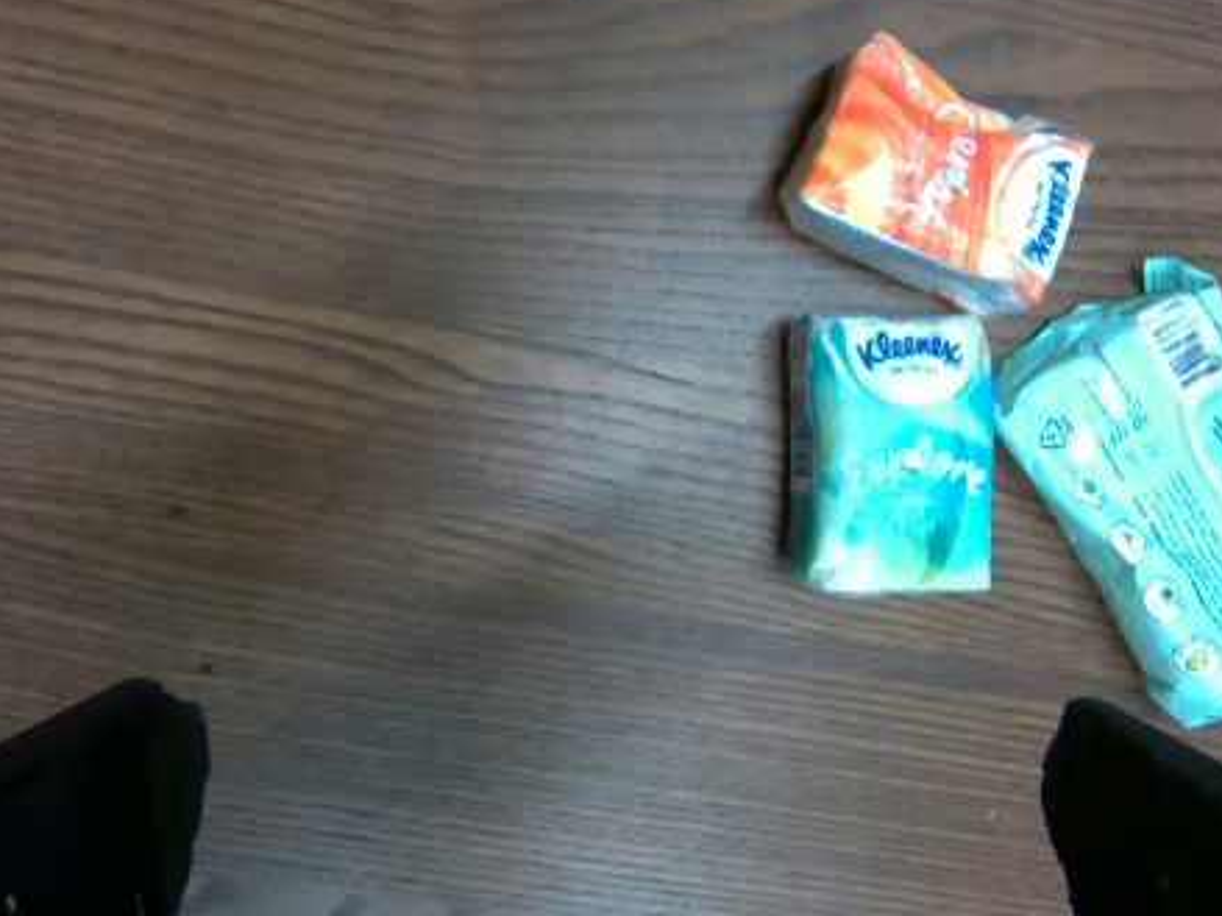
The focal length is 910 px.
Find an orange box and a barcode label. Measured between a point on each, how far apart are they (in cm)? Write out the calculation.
Orange box: at (936, 182), depth ≈ 23.9 cm
Barcode label: at (1178, 327), depth ≈ 25.4 cm
Difference across the image ≈ 8.3 cm
Depth difference = 25.4 − 23.9 = 1.5 cm
Total distance = √(difference across the image² + depth difference²) = √(8.3² + 1.5²) = 8.4 cm
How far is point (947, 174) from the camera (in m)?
0.239
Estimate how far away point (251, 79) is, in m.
0.250
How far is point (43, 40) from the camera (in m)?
0.244
